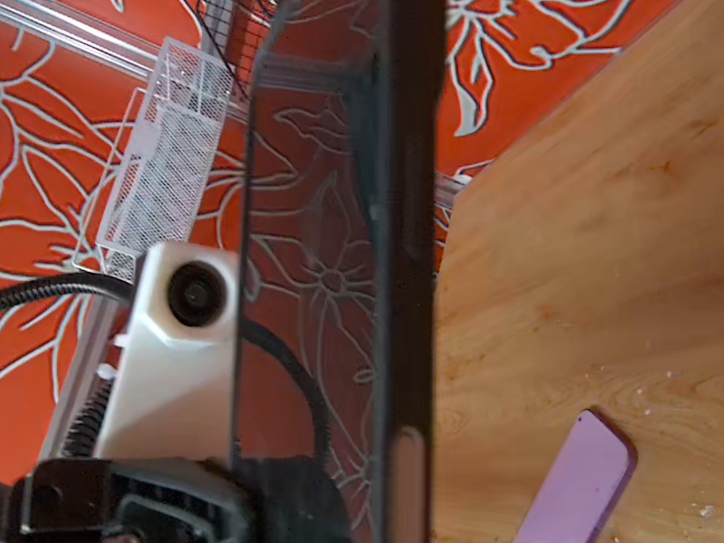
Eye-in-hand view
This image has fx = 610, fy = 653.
please estimate depth for the surface at (482, 246) Approximately 78.1 cm
Give an estimate of the distance between the surface at (254, 248) and the surface at (345, 132). Approximately 5.3 cm
What's the distance to the surface at (345, 132) from the camera position? Approximately 10.6 cm
How distant is the surface at (705, 423) from the surface at (202, 424)? Approximately 31.6 cm
Is the surface at (705, 423) more distant from the camera than 20 cm? Yes
distance camera the surface at (689, 346) Approximately 40.7 cm
Distance of the surface at (254, 248) from the lens? Approximately 14.9 cm
